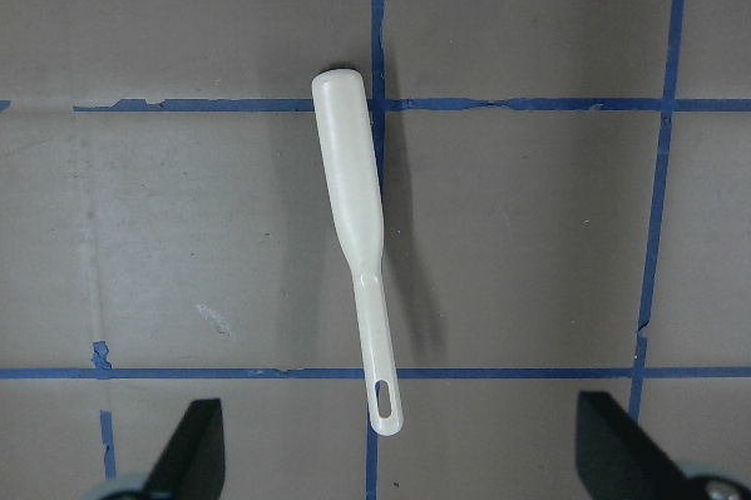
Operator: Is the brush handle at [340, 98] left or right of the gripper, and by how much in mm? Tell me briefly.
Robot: Approximately 22 millimetres left.
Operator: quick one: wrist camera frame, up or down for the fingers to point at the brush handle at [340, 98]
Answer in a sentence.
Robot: Move up in the image.
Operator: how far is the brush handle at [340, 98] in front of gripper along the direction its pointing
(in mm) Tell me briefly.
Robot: 288 millimetres from the fingertips.
